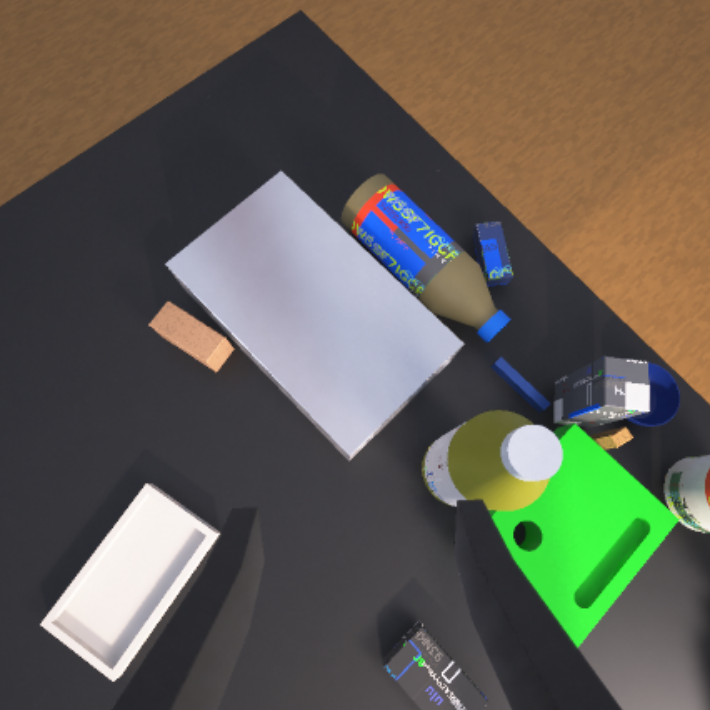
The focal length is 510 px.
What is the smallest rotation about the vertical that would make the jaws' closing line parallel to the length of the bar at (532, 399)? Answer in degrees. 48
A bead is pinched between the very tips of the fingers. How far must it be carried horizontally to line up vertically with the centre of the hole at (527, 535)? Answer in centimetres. 14.7
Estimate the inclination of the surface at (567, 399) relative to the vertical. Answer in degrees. 0
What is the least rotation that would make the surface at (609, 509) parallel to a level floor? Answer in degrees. 0
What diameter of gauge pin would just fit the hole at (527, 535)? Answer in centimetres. 2.4
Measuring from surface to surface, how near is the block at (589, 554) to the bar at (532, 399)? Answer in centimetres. 2.1
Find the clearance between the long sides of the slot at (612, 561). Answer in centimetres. 1.6
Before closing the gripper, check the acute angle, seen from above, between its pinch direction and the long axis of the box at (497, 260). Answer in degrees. 83
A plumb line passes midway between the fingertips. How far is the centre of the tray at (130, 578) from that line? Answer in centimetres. 18.7
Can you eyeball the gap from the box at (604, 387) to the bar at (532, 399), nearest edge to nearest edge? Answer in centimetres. 0.8
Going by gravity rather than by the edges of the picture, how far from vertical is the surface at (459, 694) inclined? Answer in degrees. 90
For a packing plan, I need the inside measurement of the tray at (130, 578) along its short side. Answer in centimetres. 6.3
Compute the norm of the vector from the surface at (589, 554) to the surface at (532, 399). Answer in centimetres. 13.6
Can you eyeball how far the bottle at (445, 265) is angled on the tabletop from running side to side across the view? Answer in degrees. 47
